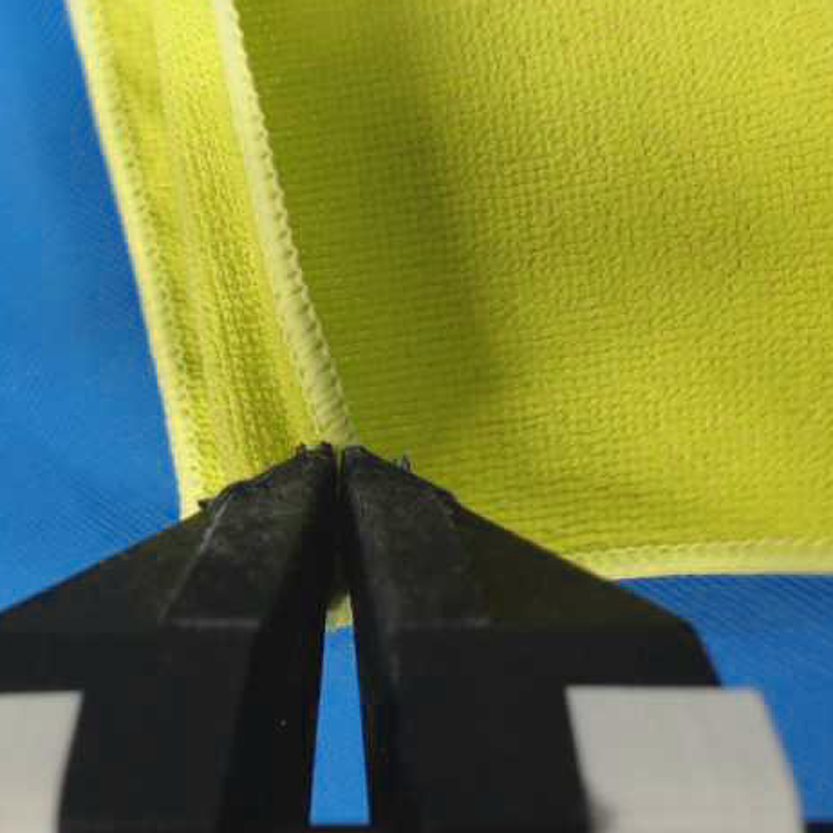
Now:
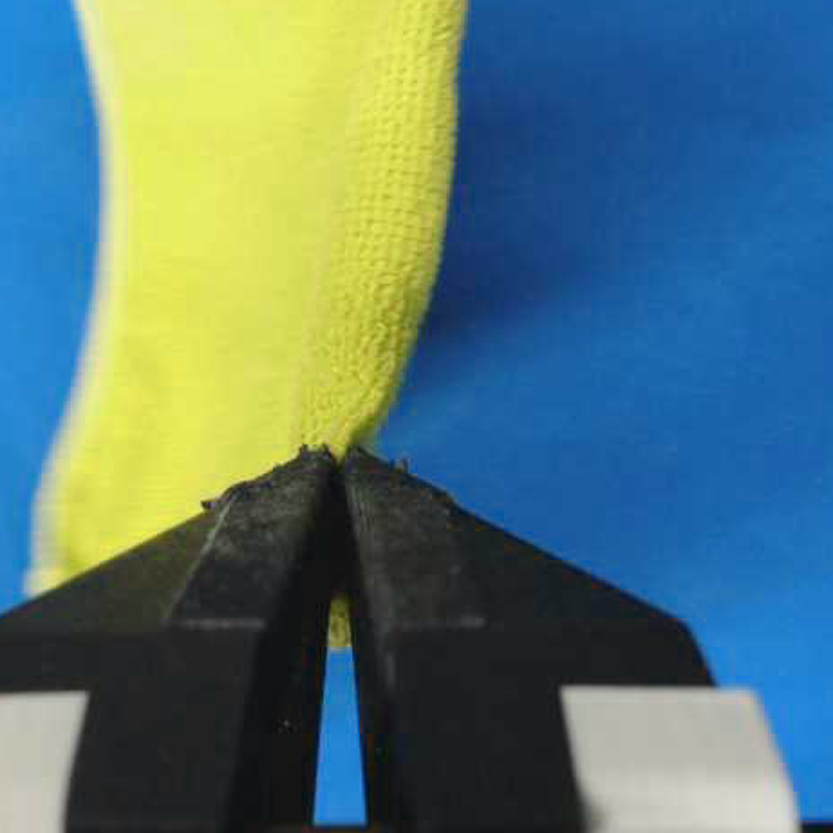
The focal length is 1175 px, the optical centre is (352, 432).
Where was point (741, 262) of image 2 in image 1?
out of view
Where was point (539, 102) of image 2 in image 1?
out of view
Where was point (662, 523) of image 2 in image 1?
out of view
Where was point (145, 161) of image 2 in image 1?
out of view
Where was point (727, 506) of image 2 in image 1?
out of view
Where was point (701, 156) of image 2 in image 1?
out of view
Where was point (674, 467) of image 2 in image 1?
out of view
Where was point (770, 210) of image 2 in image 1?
out of view
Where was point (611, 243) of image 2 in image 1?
out of view
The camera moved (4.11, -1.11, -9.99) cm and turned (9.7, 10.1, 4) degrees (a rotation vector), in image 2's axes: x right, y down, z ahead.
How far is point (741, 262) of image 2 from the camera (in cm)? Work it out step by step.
Match in image 1: out of view, so can't triangulate
Depth ≈ 30.7 cm
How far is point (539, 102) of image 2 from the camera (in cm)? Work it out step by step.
Match in image 1: out of view, so can't triangulate
Depth ≈ 31.9 cm
